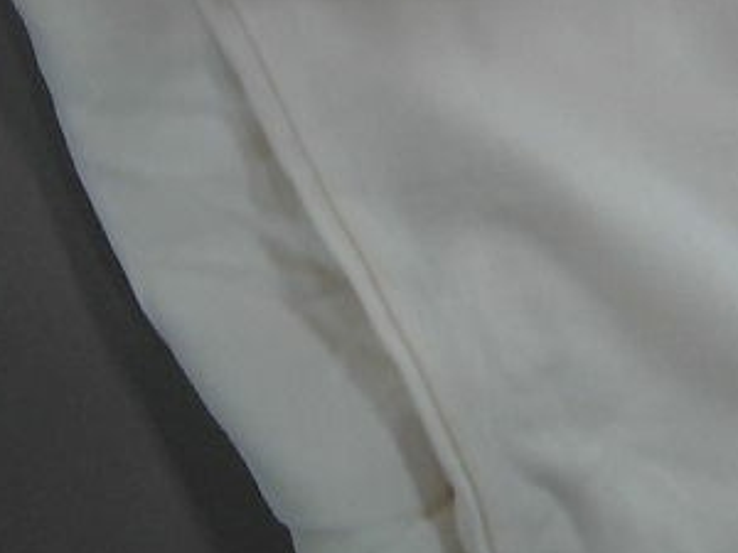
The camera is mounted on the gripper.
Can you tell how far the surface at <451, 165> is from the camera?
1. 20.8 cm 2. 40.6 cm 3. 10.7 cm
1. 20.8 cm
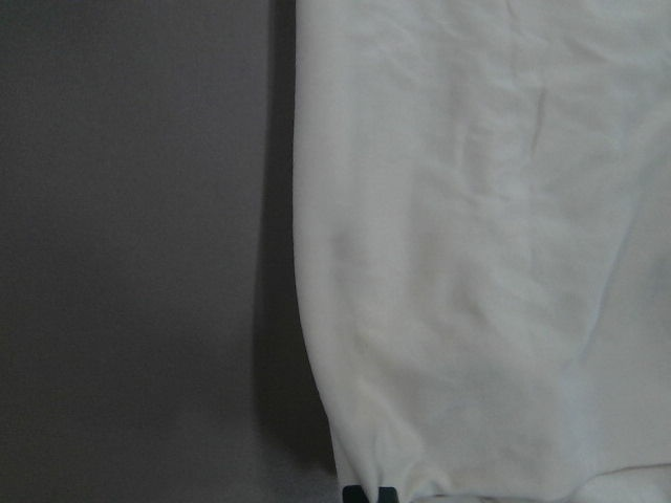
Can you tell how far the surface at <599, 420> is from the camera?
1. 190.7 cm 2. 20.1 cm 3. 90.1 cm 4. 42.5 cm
2. 20.1 cm
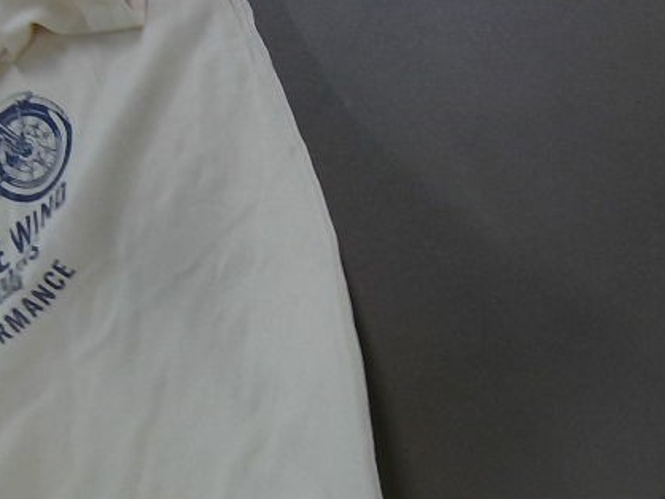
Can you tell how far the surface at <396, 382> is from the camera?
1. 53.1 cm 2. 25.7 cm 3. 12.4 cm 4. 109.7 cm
2. 25.7 cm
